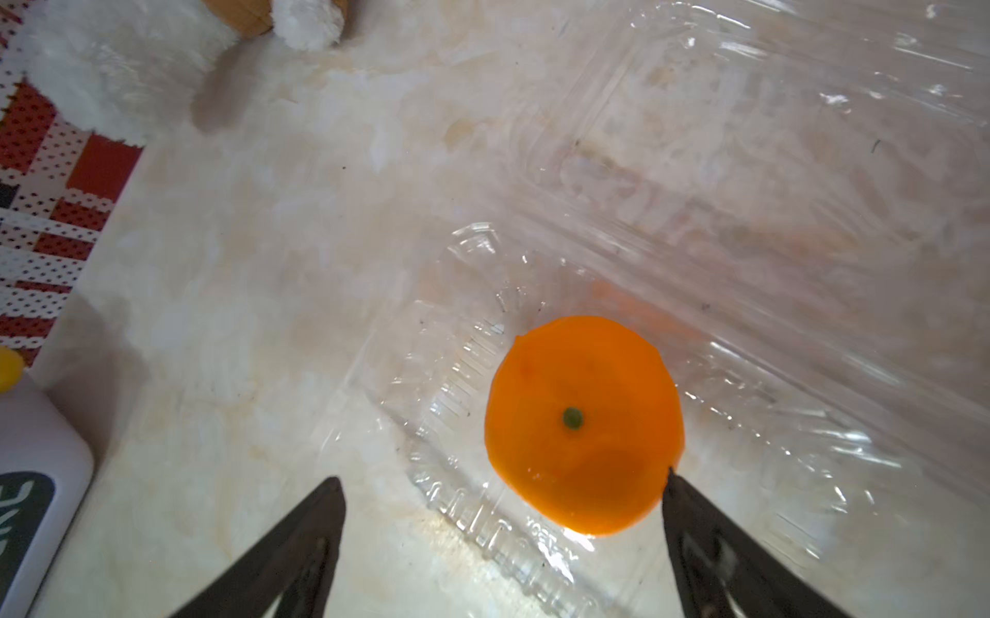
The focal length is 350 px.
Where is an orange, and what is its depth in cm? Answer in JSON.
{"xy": [582, 417], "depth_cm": 11.9}
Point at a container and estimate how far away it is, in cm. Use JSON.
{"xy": [744, 191], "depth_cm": 16.5}
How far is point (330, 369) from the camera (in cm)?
20.9
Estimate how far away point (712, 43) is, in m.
0.178
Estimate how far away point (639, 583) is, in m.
0.154
